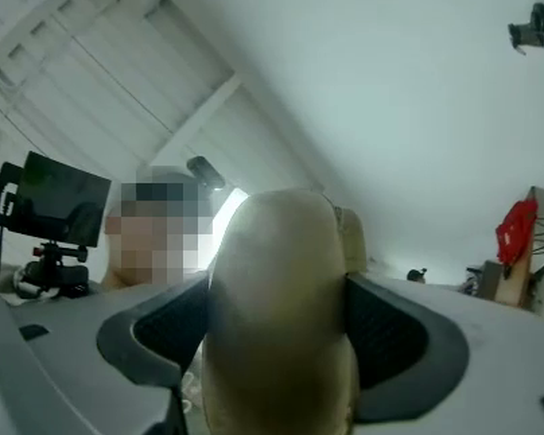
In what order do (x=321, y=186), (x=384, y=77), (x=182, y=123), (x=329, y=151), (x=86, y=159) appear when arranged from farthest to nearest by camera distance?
(x=321, y=186)
(x=329, y=151)
(x=182, y=123)
(x=86, y=159)
(x=384, y=77)

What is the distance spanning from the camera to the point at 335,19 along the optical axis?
649 mm

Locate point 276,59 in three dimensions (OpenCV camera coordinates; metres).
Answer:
(0.031, -1.034, 1.087)

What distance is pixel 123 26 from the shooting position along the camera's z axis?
89.5 cm

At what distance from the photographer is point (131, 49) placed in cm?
100.9

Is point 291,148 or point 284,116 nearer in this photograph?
point 284,116

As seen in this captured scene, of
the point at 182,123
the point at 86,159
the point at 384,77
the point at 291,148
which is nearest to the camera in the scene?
the point at 384,77

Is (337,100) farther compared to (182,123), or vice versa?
(182,123)

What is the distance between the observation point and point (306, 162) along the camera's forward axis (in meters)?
2.258

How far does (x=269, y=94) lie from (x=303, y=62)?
0.524 m

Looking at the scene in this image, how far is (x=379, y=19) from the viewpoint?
1.813ft

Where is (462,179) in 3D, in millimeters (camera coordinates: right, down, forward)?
(1334, -199, 1093)

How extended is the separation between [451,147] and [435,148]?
106mm

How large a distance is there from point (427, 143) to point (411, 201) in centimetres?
82.1

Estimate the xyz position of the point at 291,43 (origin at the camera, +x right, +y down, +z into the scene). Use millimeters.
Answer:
(116, -1002, 909)

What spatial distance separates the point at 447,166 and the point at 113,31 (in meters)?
2.615

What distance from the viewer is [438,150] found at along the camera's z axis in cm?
102.7

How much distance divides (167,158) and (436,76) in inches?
68.16

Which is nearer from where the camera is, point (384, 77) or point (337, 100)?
point (384, 77)

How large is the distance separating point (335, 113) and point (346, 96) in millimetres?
199

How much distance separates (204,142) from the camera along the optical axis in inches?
63.89

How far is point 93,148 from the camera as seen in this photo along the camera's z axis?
112.2cm

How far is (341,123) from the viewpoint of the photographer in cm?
134.2
